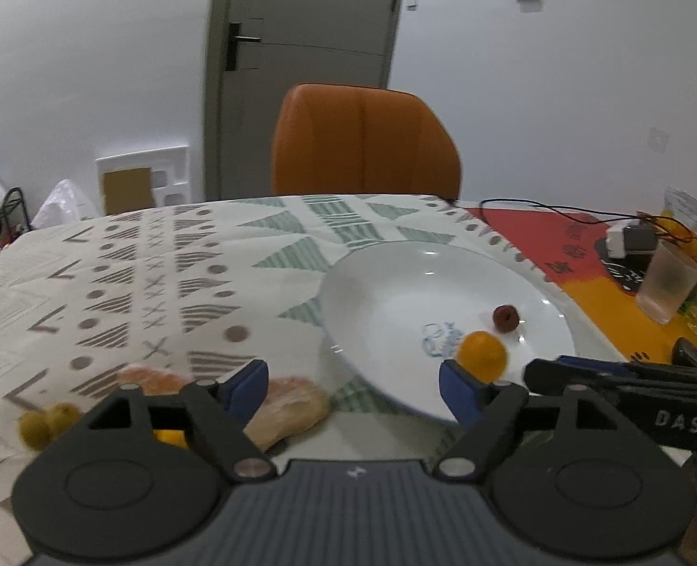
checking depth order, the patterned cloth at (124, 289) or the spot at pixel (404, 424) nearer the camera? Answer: The spot at pixel (404, 424) is closer.
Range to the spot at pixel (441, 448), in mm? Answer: It's 195 millimetres away.
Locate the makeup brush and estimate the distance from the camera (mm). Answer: This image doesn't seem to have a makeup brush in it.
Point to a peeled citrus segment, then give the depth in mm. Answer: I don't see any peeled citrus segment in this image.
